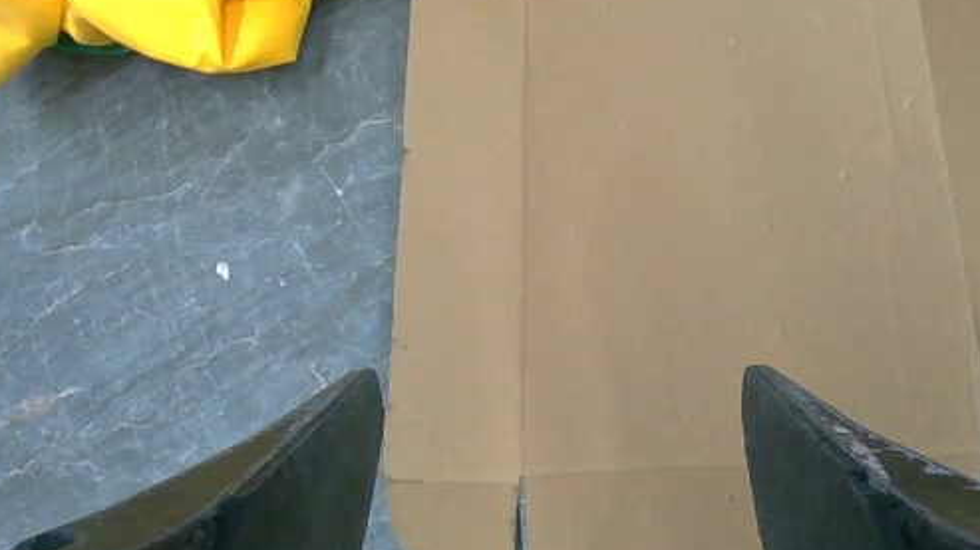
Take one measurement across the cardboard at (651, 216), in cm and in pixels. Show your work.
True size ≈ 23.2 cm
Endpoints: (402, 216), (953, 216)
Size in pixels = 953 - 402 = 551 px
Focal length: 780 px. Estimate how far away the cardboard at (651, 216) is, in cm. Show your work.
Depth = focal length · true size / size in pixels = 780 · 23.2 / 551 = 32.8 cm
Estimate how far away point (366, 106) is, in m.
0.407
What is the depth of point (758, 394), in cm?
13.5
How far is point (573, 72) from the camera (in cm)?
34.7
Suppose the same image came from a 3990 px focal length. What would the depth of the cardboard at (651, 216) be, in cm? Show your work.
Depth = focal length · true size / size in pixels = 3990 · 23.2 / 551 = 168.0 cm
